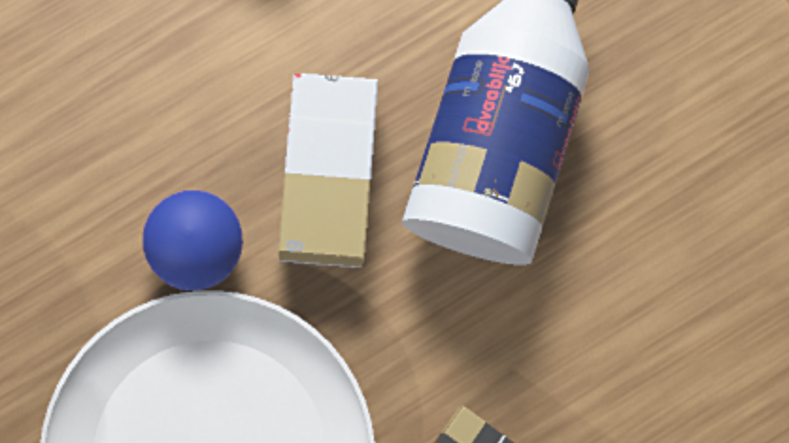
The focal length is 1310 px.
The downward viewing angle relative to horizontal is 80°.
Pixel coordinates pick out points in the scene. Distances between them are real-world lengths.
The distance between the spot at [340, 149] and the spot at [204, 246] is 7.2 cm.
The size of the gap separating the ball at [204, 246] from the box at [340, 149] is 1.6 cm.
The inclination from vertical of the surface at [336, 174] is 90°.
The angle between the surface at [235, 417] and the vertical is 90°.
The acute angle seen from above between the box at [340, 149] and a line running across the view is 86°.
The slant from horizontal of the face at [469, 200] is 12°.
